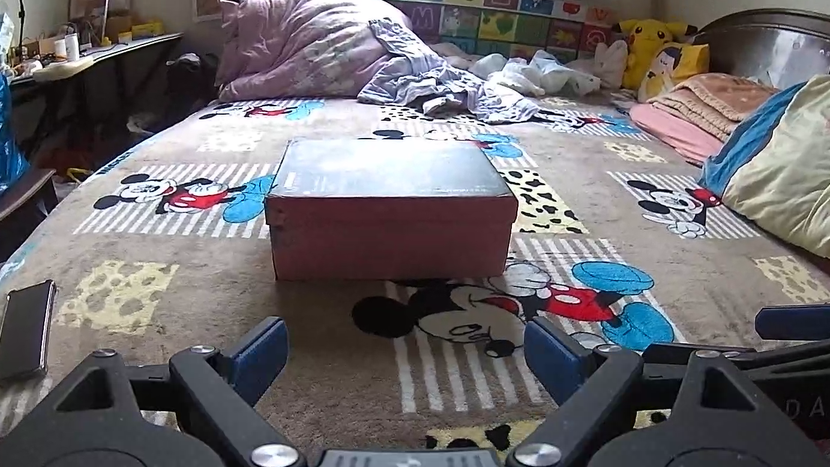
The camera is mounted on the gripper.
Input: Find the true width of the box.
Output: Looks like 28.3 cm.
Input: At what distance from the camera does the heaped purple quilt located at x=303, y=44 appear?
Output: 139.1 cm or so.
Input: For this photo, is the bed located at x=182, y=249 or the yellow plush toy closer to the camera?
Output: The bed is closer to the camera.
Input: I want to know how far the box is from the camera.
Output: It's about 49.1 cm away.
